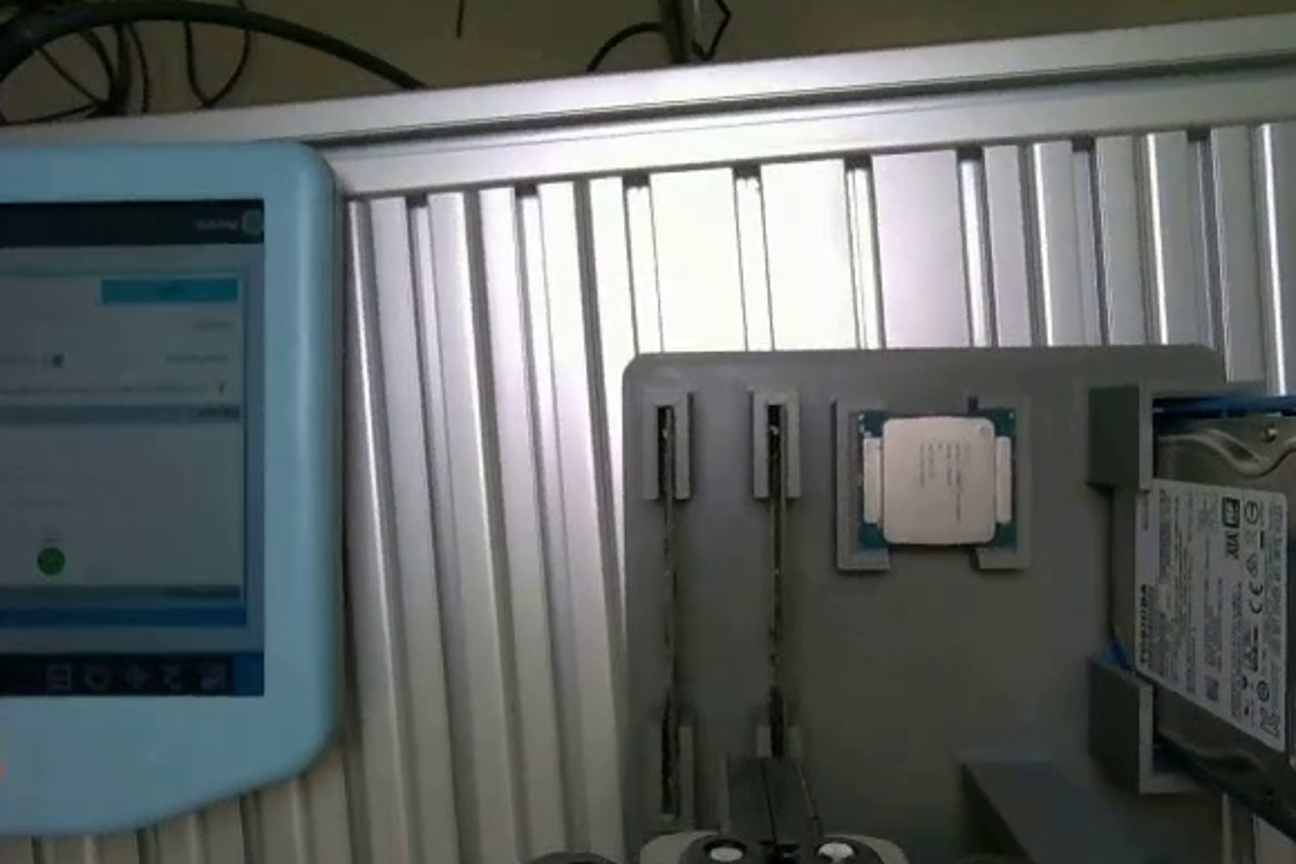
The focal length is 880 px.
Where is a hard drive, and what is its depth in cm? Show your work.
Position in the image: (1276, 598)
Endpoints: (1263, 399), (1263, 815)
Apparent span = 815 − 399 = 416 px
Real span ≈ 10.5 cm
Distance from the camera = focal length × real span ÷ apparent span = 880 × 10.5 ÷ 416 = 22.2 cm
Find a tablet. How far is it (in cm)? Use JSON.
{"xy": [110, 506], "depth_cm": 29.2}
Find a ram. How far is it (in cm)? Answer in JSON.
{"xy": [777, 621], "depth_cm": 30.5}
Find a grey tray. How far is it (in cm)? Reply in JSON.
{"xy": [985, 688], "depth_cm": 30.6}
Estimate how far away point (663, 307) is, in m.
0.317
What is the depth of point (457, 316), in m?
0.320
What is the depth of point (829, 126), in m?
0.314
